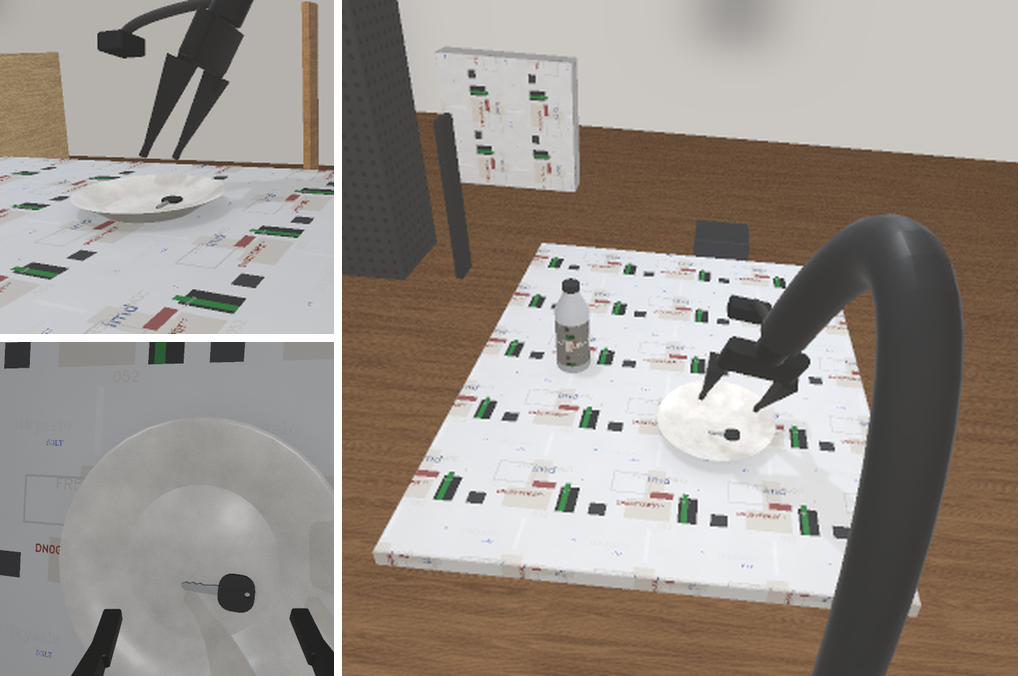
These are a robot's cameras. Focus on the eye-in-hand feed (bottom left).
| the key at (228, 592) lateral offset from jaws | 1.8 cm to the right. |
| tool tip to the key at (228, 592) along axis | 4.5 cm. |
